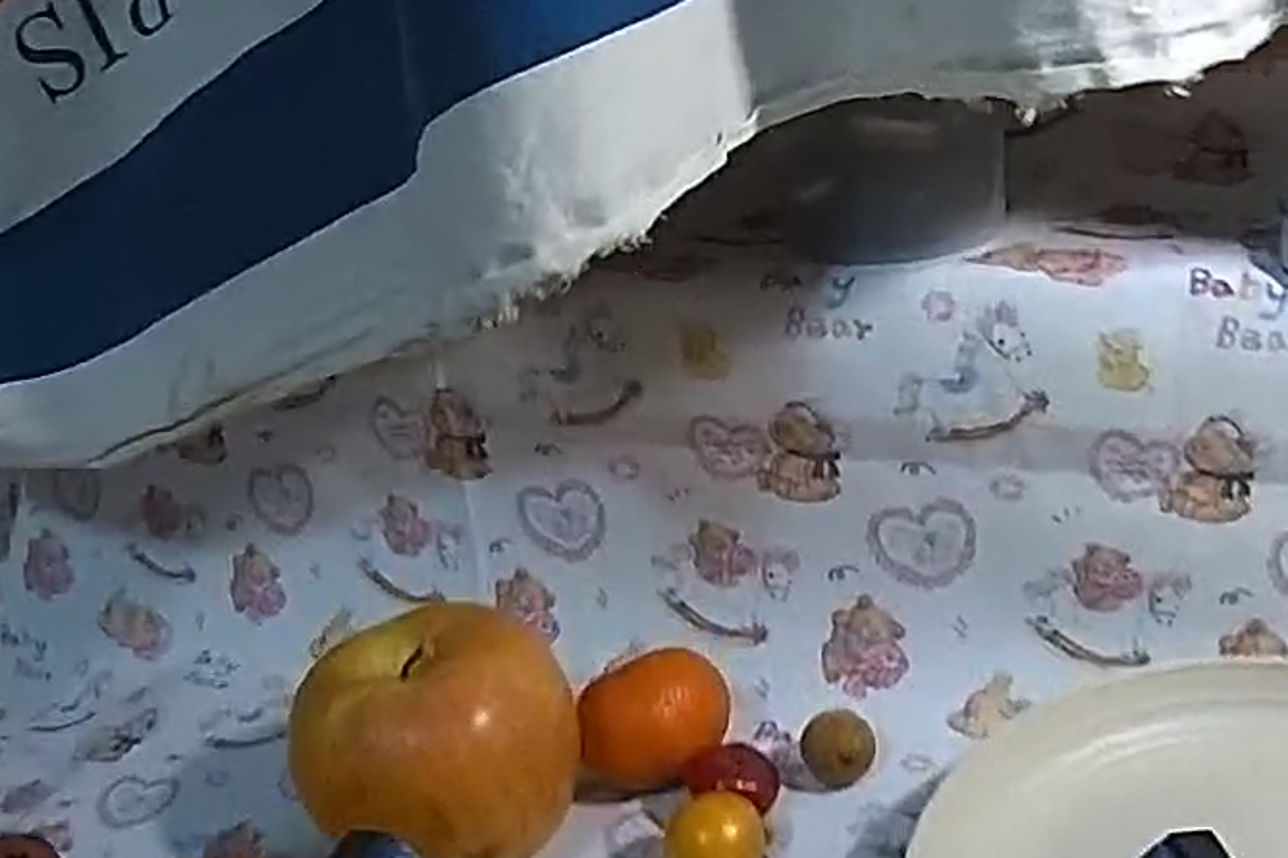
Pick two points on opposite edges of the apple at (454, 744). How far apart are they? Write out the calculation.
True span ≈ 8.4 cm
Opposite edges: (309, 669), (572, 805)
Span in the image = √((572 − 309)² + (805 − 669)²) = 296 px
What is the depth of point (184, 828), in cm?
36.8
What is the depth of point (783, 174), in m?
0.367
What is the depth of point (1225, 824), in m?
0.312
